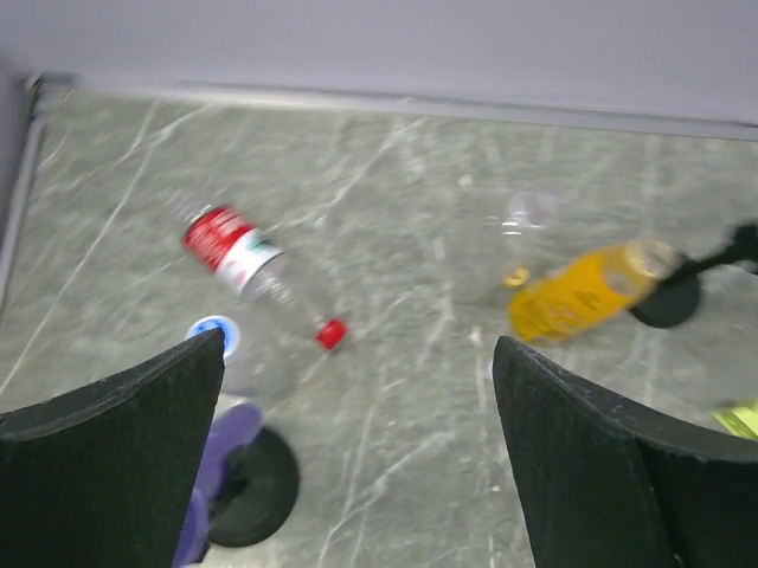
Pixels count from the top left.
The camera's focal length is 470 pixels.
The distance separating the red-labelled bottle @ (264, 272) from the fingertips is 0.327 meters.
The arm's lateral step to align the jaws with the red-white label @ (222, 239) is 0.152 meters to the left.
Along where the gripper points, the separation between its tips and the red-white label @ (222, 239) is 0.245 meters.
